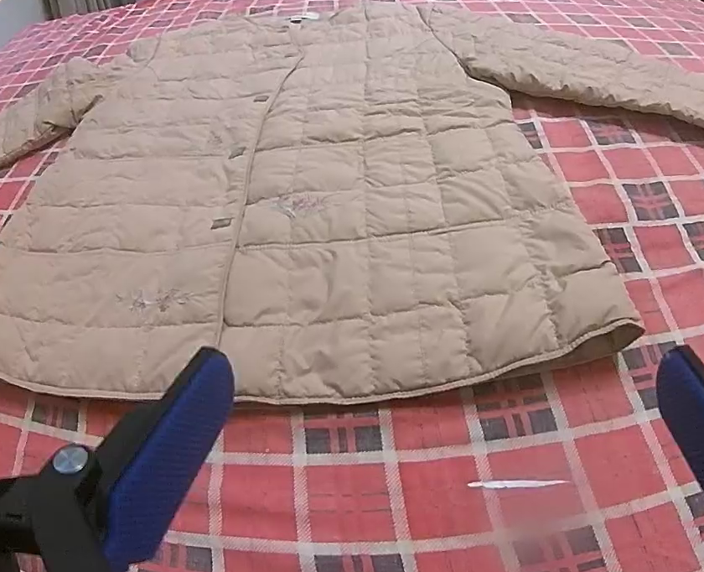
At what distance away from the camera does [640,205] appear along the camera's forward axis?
1.152ft

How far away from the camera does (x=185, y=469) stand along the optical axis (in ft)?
0.34

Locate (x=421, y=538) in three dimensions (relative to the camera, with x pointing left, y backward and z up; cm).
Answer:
(-2.7, -22.0, -11.9)

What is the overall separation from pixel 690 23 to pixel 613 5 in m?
0.13

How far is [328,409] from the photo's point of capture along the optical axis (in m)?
0.27

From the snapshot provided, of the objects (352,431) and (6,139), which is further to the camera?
(6,139)

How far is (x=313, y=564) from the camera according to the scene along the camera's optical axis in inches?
8.59

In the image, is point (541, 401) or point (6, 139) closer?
point (541, 401)

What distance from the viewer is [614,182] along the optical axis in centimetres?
37.3

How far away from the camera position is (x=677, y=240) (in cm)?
32.2

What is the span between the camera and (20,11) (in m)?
1.52

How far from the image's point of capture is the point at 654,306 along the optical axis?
288mm

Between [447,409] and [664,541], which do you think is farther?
[447,409]

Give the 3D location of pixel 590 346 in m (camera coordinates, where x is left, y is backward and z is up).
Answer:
(-0.130, -0.265, -0.037)

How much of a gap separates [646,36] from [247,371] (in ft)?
2.19

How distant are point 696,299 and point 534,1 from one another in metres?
0.61

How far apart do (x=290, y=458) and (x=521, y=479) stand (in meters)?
0.12

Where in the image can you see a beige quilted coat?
(292,189)
